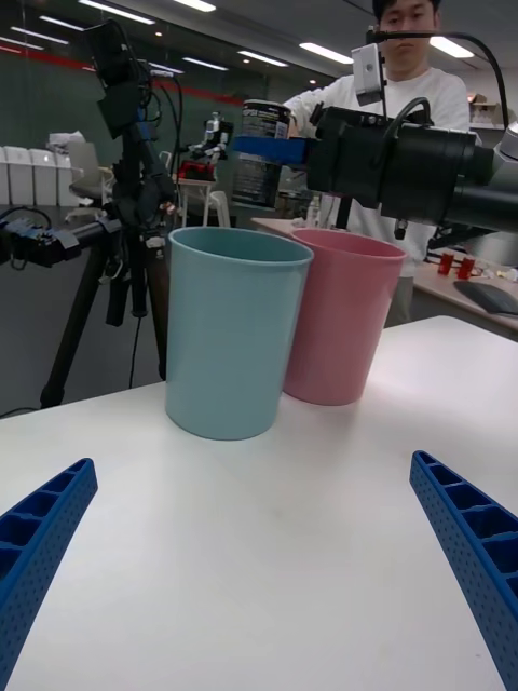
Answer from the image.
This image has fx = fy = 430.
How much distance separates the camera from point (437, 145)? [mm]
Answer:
Approximately 370 millimeters
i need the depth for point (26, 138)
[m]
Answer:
Approximately 4.370 meters
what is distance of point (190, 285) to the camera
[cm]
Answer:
Approximately 40.7 centimeters
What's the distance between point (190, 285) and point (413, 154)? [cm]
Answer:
Approximately 23.3 centimeters
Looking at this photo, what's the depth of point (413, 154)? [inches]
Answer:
Approximately 14.7 inches
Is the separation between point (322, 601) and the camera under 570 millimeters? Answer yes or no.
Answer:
Yes
